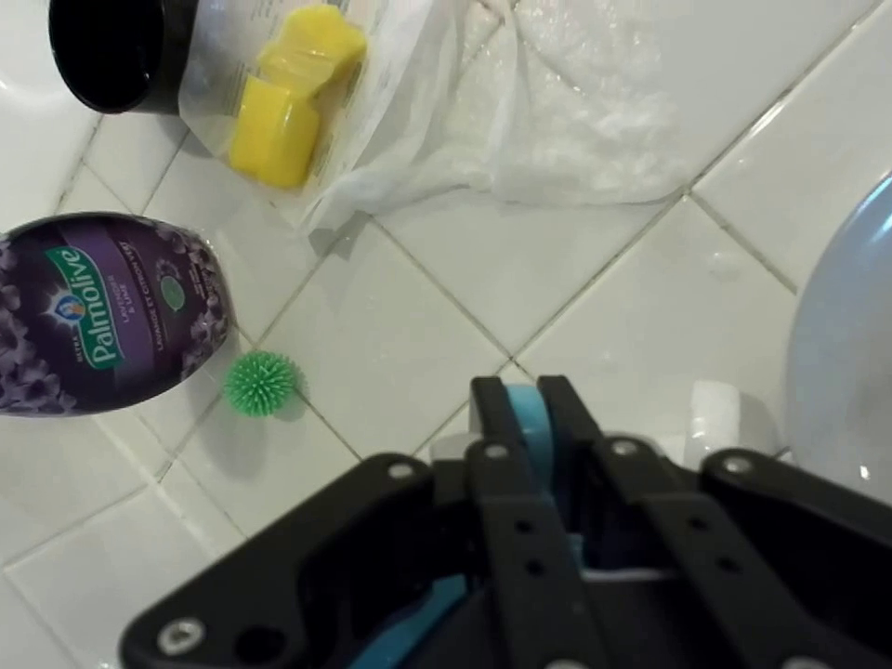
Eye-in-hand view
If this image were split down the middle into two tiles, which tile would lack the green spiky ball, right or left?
right
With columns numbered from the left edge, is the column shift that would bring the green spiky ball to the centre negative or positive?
positive
